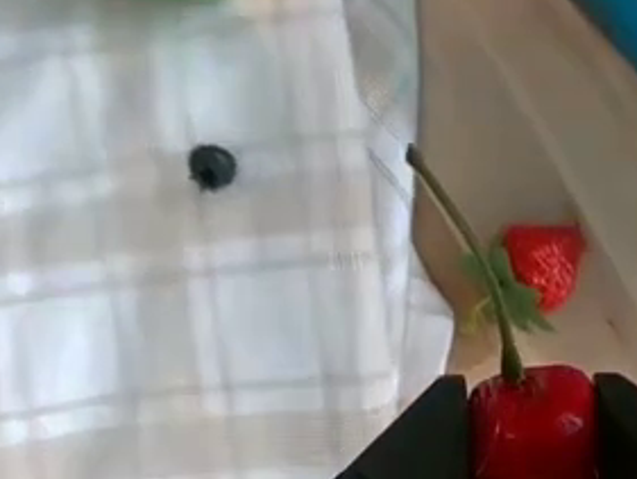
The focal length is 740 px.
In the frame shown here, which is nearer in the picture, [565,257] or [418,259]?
[565,257]

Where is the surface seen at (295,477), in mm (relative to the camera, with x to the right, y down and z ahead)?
(-7, 83, 261)

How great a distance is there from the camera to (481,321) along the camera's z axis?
10.24 inches

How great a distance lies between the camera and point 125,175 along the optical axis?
0.867 ft

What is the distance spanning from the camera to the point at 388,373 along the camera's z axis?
0.815 feet

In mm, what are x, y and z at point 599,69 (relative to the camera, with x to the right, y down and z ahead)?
(101, -61, 254)

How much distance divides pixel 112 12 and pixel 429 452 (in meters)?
0.22

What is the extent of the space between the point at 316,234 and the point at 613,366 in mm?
117

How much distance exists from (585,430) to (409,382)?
6.50 inches

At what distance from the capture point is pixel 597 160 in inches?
9.97

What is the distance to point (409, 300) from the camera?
0.818 ft

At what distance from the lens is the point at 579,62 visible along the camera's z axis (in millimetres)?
255

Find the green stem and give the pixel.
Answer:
(508, 346)

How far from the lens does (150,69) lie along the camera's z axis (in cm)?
25.8

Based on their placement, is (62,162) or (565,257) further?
(62,162)

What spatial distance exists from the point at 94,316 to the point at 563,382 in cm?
21.1

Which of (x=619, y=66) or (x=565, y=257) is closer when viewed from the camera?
(x=565, y=257)

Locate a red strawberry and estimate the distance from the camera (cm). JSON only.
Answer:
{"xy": [547, 262], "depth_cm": 22.9}

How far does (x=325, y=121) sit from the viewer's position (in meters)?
0.24
